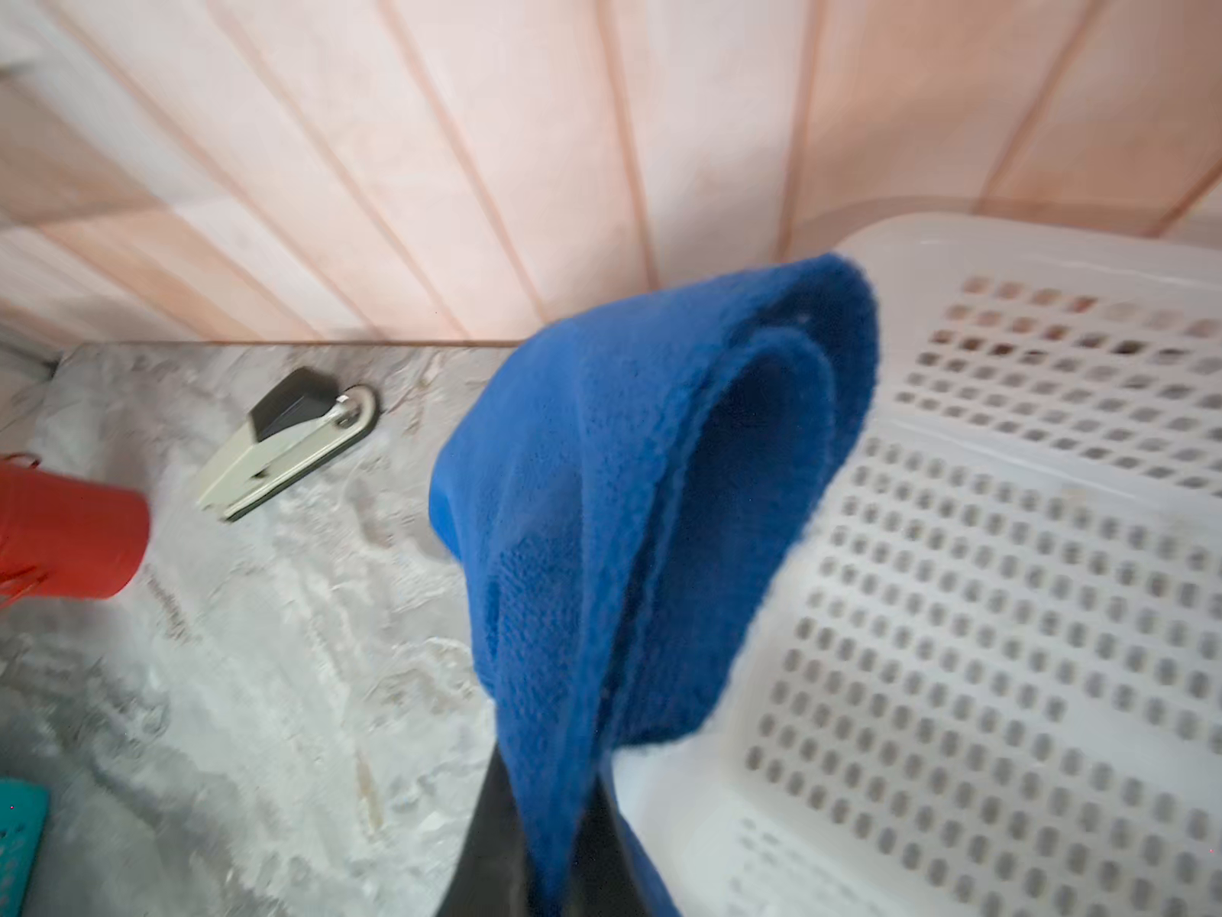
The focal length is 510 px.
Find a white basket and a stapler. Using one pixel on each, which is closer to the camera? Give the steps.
White basket: pixel (1008, 727), depth: about 22.2 cm
Stapler: pixel (305, 422), depth: about 35.7 cm
Comparison: 22.2 < 35.7
Closer to the camera: white basket
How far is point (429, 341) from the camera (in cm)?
39.4
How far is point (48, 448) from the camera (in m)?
0.525
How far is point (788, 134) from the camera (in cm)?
19.5
